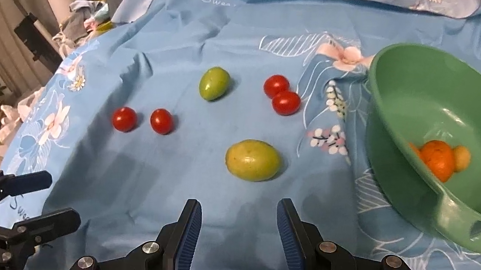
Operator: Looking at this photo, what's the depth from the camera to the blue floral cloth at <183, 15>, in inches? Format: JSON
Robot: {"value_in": 16.9}
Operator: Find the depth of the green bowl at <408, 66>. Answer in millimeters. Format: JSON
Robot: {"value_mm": 186}
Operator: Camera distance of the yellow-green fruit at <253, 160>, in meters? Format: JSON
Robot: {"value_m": 0.178}
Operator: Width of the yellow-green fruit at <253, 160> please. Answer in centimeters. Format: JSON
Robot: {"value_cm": 4.8}
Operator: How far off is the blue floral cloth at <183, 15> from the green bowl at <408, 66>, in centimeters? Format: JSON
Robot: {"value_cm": 43.9}
